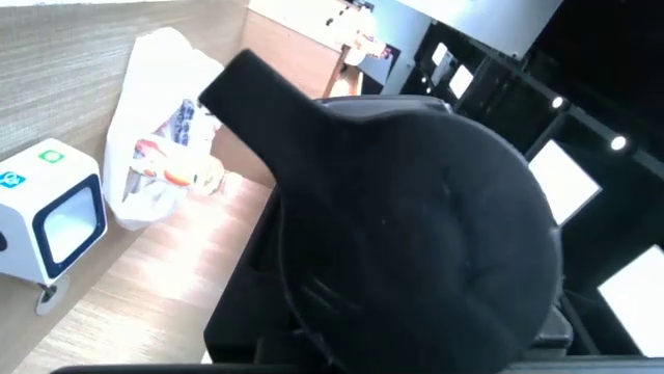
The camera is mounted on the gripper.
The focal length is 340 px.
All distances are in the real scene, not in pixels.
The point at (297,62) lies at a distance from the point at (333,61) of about 9.2 centimetres.
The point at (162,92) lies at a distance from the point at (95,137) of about 10.2 centimetres.
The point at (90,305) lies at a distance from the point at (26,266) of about 28.4 centimetres.
